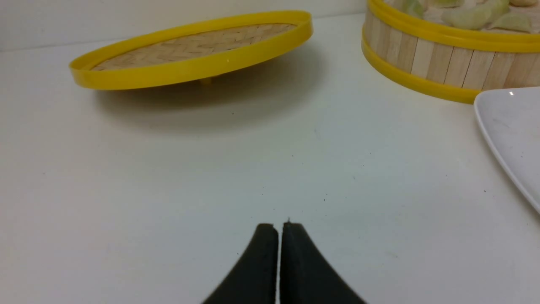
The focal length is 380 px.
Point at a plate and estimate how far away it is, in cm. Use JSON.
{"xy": [192, 62], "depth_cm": 30.2}
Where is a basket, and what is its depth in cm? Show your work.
Pixel: (450, 62)
Edges: (441, 98), (456, 29)
Span in pixels = sqrt((456 - 441)^2 + (98 - 29)^2) = 71 px
Real span: about 7.3 cm
Depth = focal length * real span / span in pixels = 380 * 7.3 / 71 = 39.1 cm
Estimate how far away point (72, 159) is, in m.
0.351
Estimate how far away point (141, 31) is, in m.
0.552
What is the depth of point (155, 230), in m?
0.285
